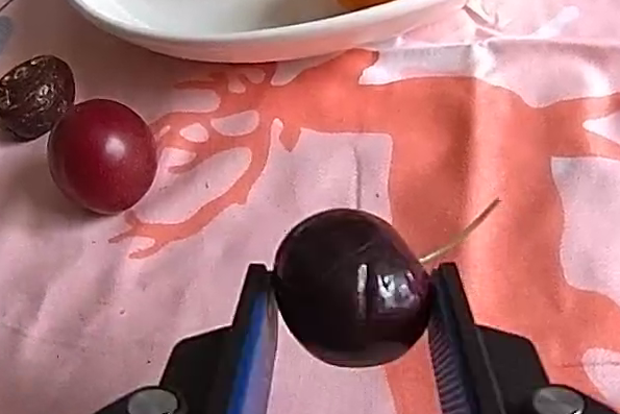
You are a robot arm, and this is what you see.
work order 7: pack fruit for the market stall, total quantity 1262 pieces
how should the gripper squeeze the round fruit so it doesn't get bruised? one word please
gently
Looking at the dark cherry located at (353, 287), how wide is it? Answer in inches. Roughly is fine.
1 inch
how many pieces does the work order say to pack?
1262 pieces
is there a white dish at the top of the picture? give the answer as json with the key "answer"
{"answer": "yes"}
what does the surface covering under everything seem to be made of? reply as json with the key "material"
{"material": "fabric"}
